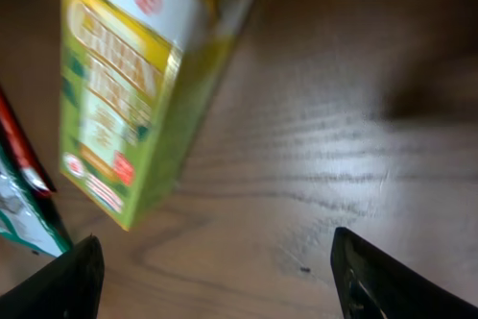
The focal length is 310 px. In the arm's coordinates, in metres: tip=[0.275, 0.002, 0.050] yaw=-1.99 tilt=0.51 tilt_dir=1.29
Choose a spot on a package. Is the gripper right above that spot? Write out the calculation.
Package: at (152, 22)
Spot straight below the gripper: (279, 162)
Error right in the picture ≈ -0.031 m
Error up in the picture ≈ 0.064 m
Picture right, in the arm's axes = (cos(yaw), sin(yaw)) = (cos(-1.99), sin(-1.99)) = (-0.407, -0.913)
Picture up, in the arm's axes = (-sin(yaw), cos(yaw)) = (0.913, -0.407)
Move = error right · picture right + error up · picture up = -0.031 · (-0.407, -0.913) + 0.064 · (0.913, -0.407) = (0.071, 0.002) m
New position = tip + move = (0.275, 0.002) + (0.071, 0.002) = (0.346, 0.004) m
Length of the move = √(0.071² + 0.002²) = 0.071 m
Lined up (within 0.02 m)? 0.071 ≥ 0.02, so no
